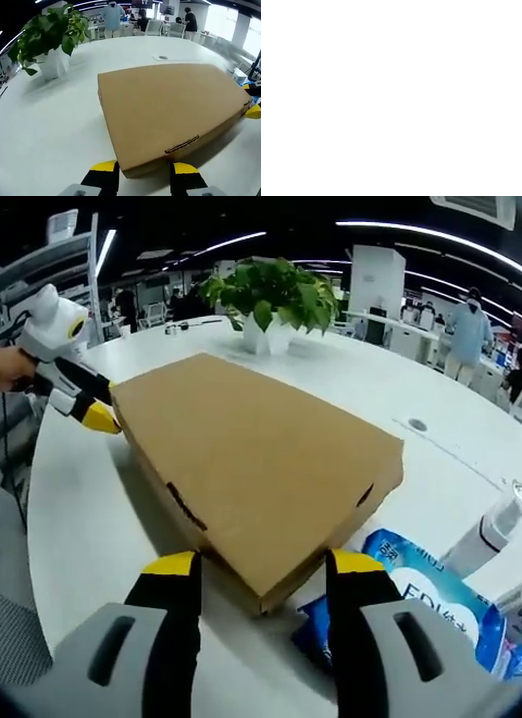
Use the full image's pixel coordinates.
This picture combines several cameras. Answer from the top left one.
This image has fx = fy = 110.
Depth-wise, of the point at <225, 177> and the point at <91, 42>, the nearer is the point at <225, 177>.
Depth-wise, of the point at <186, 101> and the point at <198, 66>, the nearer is the point at <186, 101>.
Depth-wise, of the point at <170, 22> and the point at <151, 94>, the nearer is the point at <151, 94>.
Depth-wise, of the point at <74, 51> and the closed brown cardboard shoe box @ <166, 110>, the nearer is the closed brown cardboard shoe box @ <166, 110>.
